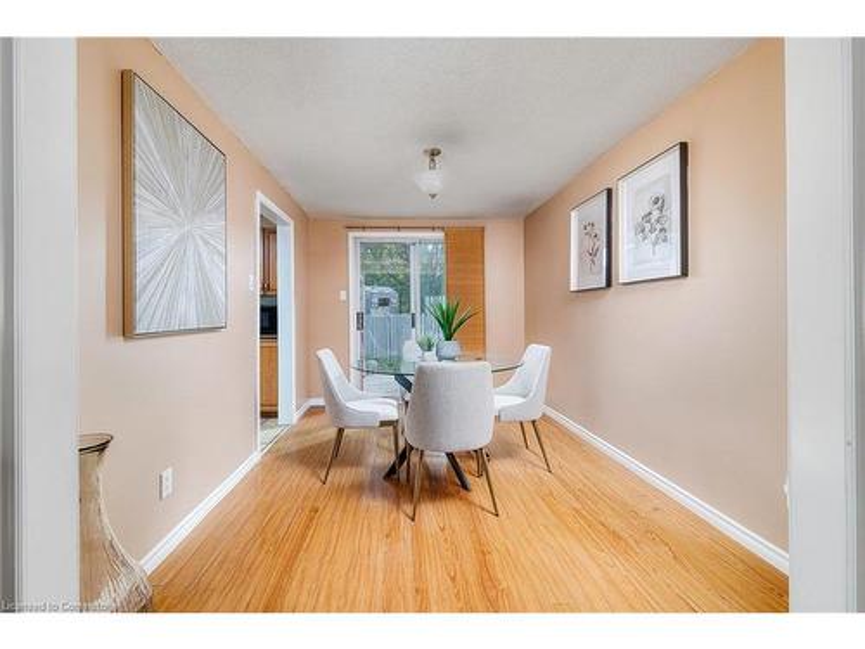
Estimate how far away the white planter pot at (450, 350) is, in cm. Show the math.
Opposite edges: (435, 350), (461, 350)
Physical size ≈ 18.8 cm
Size in the image = 461 - 435 = 26 px
Focal length ≈ 410 px
Distance = focal length × physical size / size in the image = 410 × 18.8 / 26 = 296.5 cm
